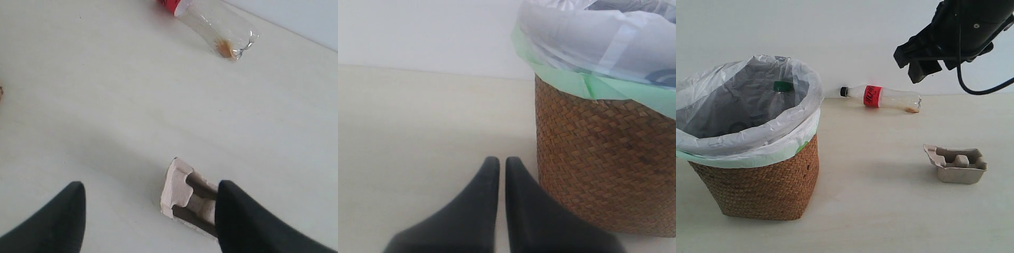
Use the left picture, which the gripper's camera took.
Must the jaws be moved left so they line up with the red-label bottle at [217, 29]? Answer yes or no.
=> No.
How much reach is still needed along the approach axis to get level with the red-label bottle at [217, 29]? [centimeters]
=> That'd be 38.6 cm.
